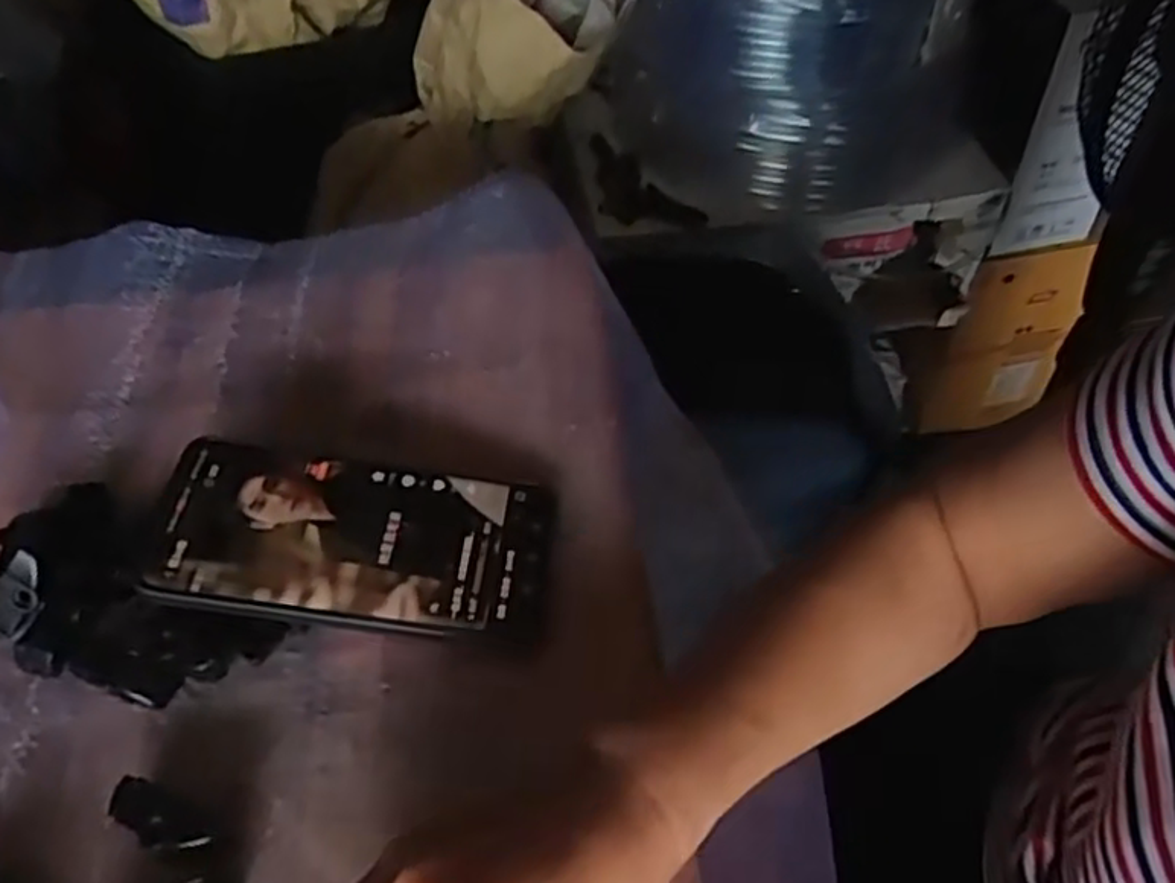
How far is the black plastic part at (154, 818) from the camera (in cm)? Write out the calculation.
Edges: (115, 786), (212, 844)
Actual size across the view ≈ 4.1 cm
Size in the image = sqrt((212 - 115)^2 + (844 - 786)^2) = 113 px
Focal length ≈ 910 px
Depth = focal length * actual size / size in the image = 910 * 4.1 / 113 = 33.0 cm
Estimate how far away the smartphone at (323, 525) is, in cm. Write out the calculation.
Edges: (158, 514), (547, 572)
Actual size across the view ≈ 16.6 cm
Size in the image = sqrt((547 - 158)^2 + (572 - 514)^2) = 393 px
Depth = focal length * actual size / size in the image = 910 * 16.6 / 393 = 38.4 cm
